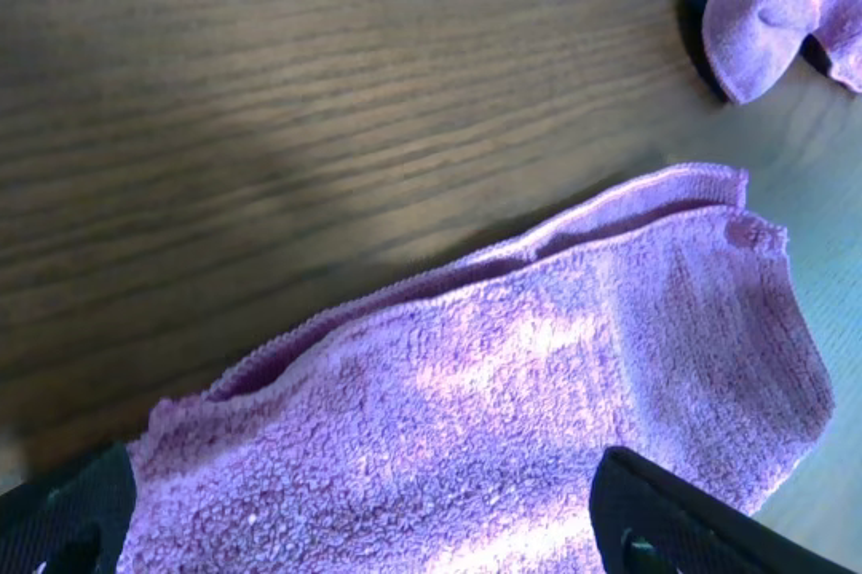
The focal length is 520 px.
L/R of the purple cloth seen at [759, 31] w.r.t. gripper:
Right
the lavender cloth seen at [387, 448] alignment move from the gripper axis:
Right by 1.0 cm, down by 3.9 cm
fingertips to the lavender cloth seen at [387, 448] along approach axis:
4.7 cm
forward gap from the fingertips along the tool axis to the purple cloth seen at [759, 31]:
21.5 cm
